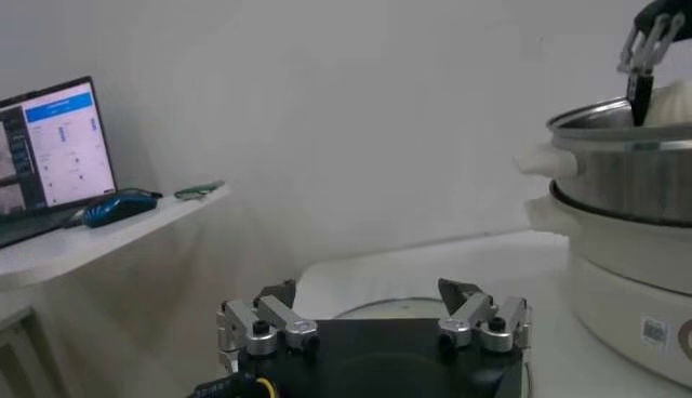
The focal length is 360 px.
> need width of the cream-white handle located at (554, 220)
Answer in mm.
Approx. 31 mm
> Please report the distance between the lens and the cream-white handle located at (554, 220). Answer in mm.
Approx. 357 mm
